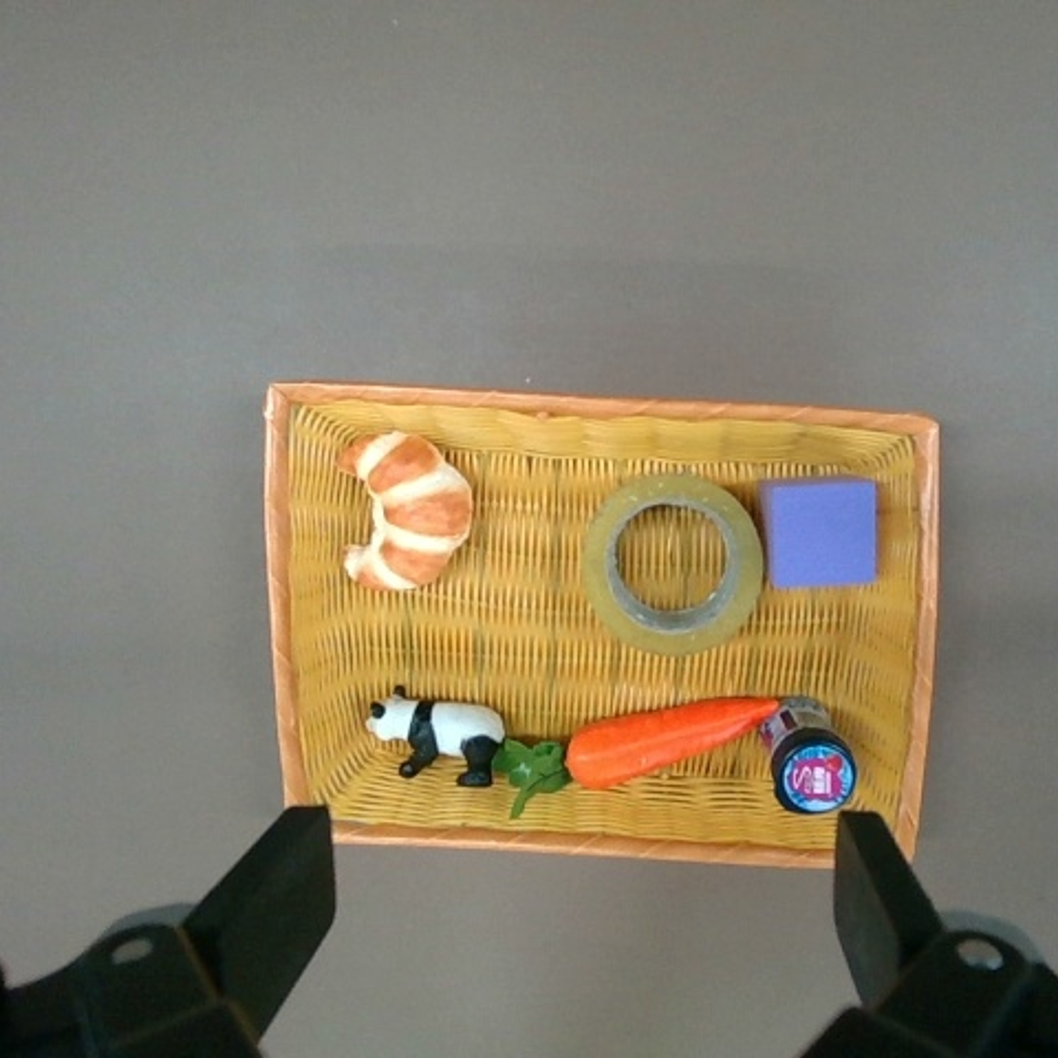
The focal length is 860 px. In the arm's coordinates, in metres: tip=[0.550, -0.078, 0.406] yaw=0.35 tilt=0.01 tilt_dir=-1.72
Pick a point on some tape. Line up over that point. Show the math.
Tape: at (691, 629)
Spot straight below the gripper: (626, 572)
Error right in the picture ≈ 0.039 m
Error up in the picture ≈ -0.029 m
Picture right, in the arm's axes = (cos(yaw), sin(yaw)) = (cos(0.35), sin(0.35)) = (0.939, 0.343)
Picture up, in the arm's axes = (-sin(yaw), cos(yaw)) = (-0.343, 0.939)
Move = error right × picture right + error up × picture up = 0.039 × (0.939, 0.343) + (-0.029) × (-0.343, 0.939) = (0.047, -0.014) m
Goal = tip + move = (0.550, -0.078) + (0.047, -0.014) = (0.597, -0.092) m
Distance to move = √(0.047² + (-0.014)²) = 0.049 m
Lined up before moving (within 0.02 m)? 0.049 ≥ 0.02, so no
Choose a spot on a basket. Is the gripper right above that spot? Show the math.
Basket: at (505, 633)
Spot straight below the gripper: (626, 572)
Error right in the picture ≈ -0.081 m
Error up in the picture ≈ -0.039 m
Picture right, in the arm's axes = (cos(yaw), sin(yaw)) = (cos(0.35), sin(0.35)) = (0.939, 0.343)
Picture up, in the arm's axes = (-sin(yaw), cos(yaw)) = (-0.343, 0.939)
Move = error right × picture right + error up × picture up = -0.081 × (0.939, 0.343) + (-0.039) × (-0.343, 0.939) = (-0.063, -0.064) m
Goal = tip + move = (0.550, -0.078) + (-0.063, -0.064) = (0.487, -0.142) m
Distance to move = √((-0.063)² + (-0.064)²) = 0.090 m
Lined up (within 0.02 m)? 0.090 ≥ 0.02, so no
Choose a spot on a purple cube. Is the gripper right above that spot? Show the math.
Purple cube: at (818, 519)
Spot straight below the gripper: (626, 572)
Error right in the picture ≈ 0.114 m
Error up in the picture ≈ 0.038 m
Picture right, in the arm's axes = (cos(yaw), sin(yaw)) = (cos(0.35), sin(0.35)) = (0.939, 0.343)
Picture up, in the arm's axes = (-sin(yaw), cos(yaw)) = (-0.343, 0.939)
Move = error right × picture right + error up × picture up = 0.114 × (0.939, 0.343) + 0.038 × (-0.343, 0.939) = (0.094, 0.075) m
Goal = tip + move = (0.550, -0.078) + (0.094, 0.075) = (0.644, -0.003) m
Distance to move = √(0.094² + 0.075²) = 0.120 m
Lined up (within 0.02 m)? 0.120 ≥ 0.02, so no
